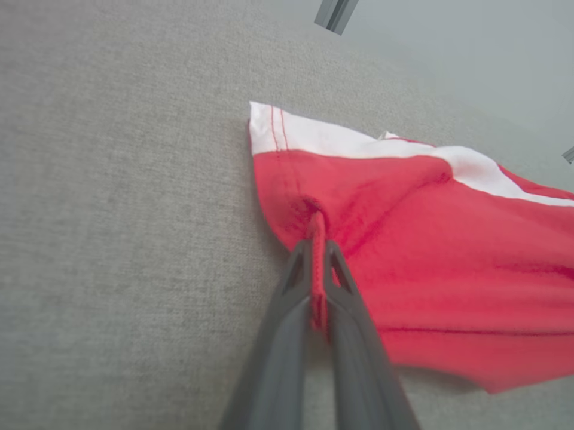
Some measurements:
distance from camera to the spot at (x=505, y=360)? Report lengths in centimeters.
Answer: 11.4
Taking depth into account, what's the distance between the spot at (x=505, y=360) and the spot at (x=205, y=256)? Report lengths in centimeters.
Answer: 12.9
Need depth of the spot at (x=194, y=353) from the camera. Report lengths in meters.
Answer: 0.099
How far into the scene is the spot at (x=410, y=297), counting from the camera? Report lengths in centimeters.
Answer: 11.6
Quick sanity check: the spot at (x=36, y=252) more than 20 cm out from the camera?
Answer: no
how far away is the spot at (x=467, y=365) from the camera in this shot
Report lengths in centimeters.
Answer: 11.0
